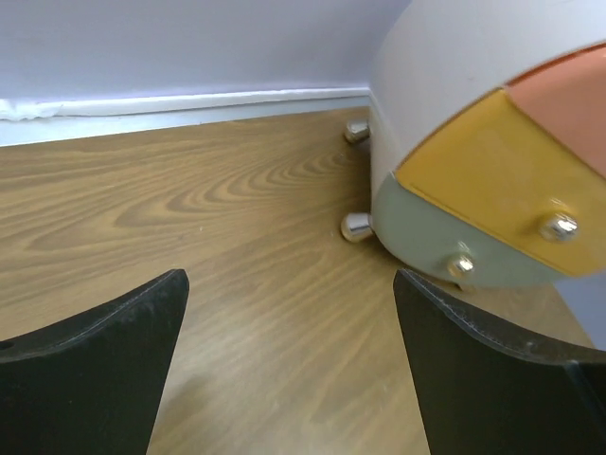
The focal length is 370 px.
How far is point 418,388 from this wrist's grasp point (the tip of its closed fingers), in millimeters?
61

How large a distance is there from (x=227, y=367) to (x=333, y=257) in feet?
0.42

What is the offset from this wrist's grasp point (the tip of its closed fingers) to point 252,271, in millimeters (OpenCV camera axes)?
(-32, 10, 117)

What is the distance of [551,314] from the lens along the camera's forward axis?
0.48 metres

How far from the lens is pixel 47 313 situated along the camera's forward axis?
0.19m

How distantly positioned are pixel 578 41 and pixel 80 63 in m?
0.28

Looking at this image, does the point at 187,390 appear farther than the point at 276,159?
No

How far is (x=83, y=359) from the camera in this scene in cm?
8.2

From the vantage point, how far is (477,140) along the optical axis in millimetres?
208

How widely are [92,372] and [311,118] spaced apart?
0.34 meters

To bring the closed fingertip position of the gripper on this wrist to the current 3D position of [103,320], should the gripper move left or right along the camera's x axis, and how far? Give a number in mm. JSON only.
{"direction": "left", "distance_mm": 45}

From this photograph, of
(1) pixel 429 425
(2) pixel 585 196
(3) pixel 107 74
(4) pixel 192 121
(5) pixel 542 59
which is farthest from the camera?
(4) pixel 192 121

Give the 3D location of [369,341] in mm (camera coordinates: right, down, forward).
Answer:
(52, 88, 297)

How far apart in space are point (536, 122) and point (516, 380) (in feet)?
0.57

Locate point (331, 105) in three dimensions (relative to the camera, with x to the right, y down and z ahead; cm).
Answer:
(3.0, -14.5, 42.5)

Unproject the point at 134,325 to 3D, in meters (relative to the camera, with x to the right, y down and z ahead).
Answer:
(-0.049, 0.027, 0.106)

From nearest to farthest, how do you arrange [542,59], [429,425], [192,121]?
[429,425], [542,59], [192,121]

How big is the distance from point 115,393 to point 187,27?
0.794 ft

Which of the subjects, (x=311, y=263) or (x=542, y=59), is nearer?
(x=542, y=59)

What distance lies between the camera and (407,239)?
0.30 metres

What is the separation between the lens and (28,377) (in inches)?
2.60

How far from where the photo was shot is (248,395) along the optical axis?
0.23 metres

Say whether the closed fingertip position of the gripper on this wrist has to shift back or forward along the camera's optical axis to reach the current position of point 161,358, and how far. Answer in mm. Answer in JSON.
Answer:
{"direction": "back", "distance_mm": 24}

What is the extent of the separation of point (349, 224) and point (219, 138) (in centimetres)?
13.0

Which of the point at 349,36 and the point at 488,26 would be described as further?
the point at 349,36

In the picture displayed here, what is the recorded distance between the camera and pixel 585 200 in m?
0.23

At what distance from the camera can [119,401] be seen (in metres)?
0.10
